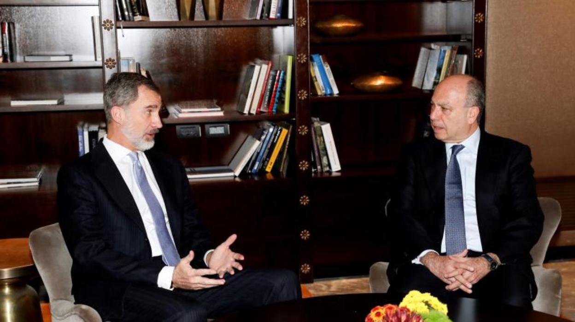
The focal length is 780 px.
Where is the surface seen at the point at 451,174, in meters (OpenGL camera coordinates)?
(0.66, -0.05, -3.13)

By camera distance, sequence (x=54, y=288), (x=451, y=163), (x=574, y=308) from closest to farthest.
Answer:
(x=54, y=288) → (x=451, y=163) → (x=574, y=308)

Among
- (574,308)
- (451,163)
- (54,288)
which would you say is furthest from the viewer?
(574,308)

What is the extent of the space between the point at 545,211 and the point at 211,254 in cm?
134

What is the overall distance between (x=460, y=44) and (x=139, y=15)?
5.98 feet

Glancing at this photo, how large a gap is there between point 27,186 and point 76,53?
781 millimetres

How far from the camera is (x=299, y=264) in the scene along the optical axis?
4344 millimetres

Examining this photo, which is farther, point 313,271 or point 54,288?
point 313,271

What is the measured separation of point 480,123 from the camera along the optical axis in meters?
4.38

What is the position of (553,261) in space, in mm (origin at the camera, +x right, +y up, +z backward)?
(1599, -606, -4695)

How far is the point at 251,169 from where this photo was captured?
14.4ft

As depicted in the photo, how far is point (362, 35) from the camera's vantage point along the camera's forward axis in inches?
180

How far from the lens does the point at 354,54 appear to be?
4617 mm

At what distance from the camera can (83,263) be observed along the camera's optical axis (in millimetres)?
2635

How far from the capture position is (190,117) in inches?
164

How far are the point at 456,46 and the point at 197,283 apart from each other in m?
2.46

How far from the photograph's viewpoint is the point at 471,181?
3.12 m

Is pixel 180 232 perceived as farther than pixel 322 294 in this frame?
No

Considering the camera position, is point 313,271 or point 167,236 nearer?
point 167,236

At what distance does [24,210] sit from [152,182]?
140 centimetres

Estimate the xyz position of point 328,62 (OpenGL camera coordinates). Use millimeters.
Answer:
(238, 572, -4559)

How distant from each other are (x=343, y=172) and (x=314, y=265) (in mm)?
554

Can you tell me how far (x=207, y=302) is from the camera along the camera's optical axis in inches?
110
